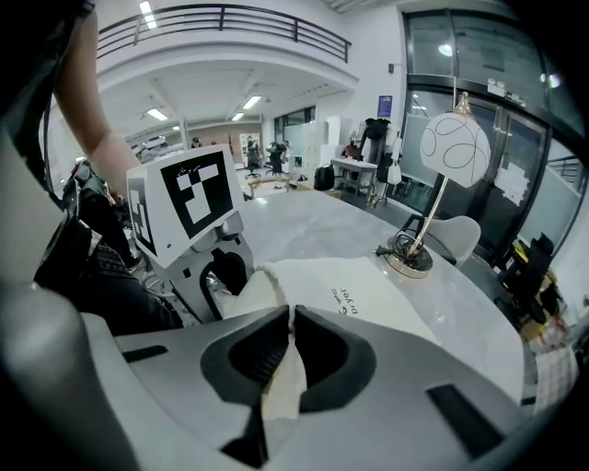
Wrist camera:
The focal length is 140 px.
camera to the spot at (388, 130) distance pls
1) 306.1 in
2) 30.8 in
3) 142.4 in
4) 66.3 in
4)
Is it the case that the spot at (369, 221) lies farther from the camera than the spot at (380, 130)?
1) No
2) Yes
1)
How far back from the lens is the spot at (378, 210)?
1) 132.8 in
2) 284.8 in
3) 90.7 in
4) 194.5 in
3)
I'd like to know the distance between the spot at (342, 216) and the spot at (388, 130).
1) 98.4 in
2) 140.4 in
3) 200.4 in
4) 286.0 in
1)
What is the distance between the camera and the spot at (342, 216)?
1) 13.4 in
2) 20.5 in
2)
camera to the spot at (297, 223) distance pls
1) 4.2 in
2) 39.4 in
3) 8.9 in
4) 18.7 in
4)
